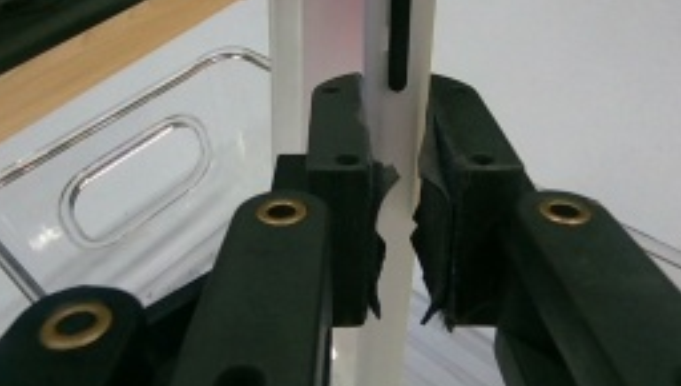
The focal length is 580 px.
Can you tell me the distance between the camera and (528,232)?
7.3cm

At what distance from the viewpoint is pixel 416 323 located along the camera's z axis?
0.201m

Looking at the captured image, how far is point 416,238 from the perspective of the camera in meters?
0.102

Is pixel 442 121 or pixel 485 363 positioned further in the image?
pixel 485 363

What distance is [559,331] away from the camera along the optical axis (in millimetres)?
65

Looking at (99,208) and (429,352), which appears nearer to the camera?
(429,352)

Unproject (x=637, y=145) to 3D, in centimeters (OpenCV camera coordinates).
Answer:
(13.3, -2.2, 25.4)

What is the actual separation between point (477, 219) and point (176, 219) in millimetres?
183

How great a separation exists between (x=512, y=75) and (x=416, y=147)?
0.724 ft

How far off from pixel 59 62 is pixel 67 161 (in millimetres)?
237

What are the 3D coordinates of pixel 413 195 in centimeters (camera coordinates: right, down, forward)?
(1.3, 0.0, 10.3)

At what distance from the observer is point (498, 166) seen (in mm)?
82

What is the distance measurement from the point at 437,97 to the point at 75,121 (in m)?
0.250

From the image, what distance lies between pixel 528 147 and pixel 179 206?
156mm

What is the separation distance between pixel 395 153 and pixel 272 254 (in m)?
0.037

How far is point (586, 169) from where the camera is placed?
246 mm

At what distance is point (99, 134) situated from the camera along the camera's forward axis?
184 millimetres

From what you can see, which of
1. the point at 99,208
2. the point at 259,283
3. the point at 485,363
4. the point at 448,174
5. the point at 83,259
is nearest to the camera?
the point at 259,283

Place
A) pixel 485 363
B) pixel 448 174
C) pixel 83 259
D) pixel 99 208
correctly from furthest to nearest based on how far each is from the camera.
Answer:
pixel 99 208 > pixel 83 259 > pixel 485 363 > pixel 448 174

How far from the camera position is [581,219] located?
74mm

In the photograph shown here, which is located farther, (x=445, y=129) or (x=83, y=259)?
(x=83, y=259)

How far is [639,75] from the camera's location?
290mm

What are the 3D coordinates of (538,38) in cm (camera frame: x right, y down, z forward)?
(11.4, -8.8, 32.1)
